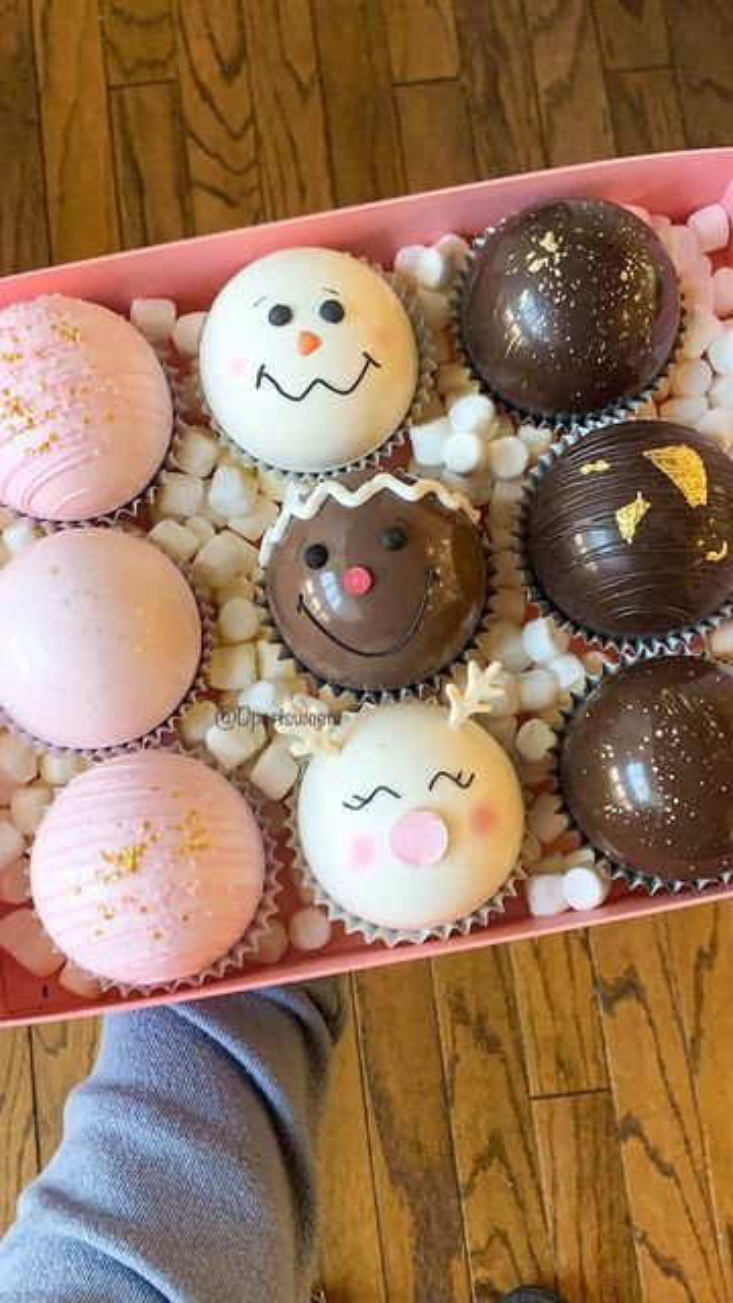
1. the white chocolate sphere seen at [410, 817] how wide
63 mm
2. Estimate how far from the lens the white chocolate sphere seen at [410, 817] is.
532 mm
